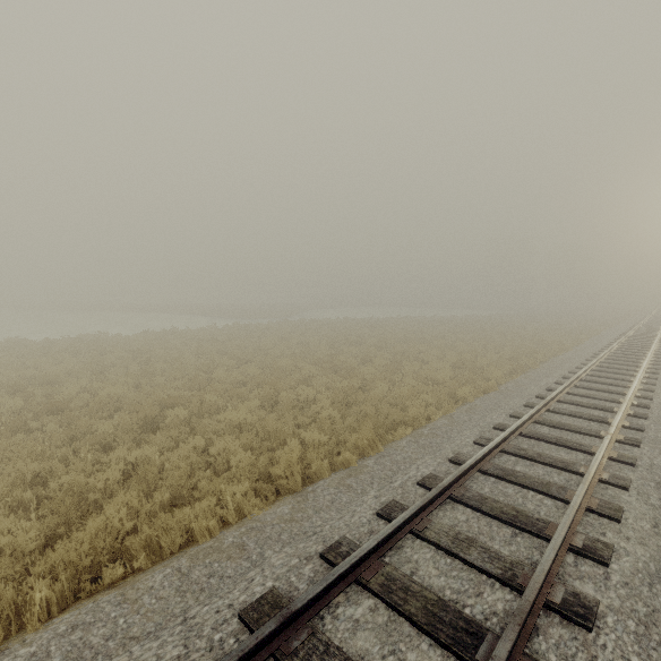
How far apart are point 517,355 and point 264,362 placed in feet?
41.3

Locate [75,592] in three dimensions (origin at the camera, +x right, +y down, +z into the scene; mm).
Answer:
(-3150, 3246, 4612)

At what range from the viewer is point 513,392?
11504mm

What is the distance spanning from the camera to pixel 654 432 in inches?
312

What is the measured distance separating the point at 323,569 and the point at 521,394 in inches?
368

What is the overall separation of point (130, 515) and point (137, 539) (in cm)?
83

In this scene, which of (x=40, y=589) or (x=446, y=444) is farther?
(x=446, y=444)

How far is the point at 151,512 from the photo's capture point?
5.73 m

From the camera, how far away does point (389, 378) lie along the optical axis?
46.1 ft

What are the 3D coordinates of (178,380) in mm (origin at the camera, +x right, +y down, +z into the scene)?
(-5827, 1951, 14102)

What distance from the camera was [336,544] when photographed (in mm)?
4412

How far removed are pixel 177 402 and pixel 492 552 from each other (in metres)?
8.68

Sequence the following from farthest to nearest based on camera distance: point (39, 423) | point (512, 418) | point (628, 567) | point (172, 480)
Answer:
point (39, 423)
point (512, 418)
point (172, 480)
point (628, 567)

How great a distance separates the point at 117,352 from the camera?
57.8 ft

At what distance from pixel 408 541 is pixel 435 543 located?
1.09 ft

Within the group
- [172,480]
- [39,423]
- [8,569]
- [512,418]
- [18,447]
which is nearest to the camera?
[8,569]

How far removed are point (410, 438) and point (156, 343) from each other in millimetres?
18044

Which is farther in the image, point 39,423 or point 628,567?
point 39,423

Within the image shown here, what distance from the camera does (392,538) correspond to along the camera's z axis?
4.47 metres

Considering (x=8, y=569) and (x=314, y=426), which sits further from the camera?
(x=314, y=426)
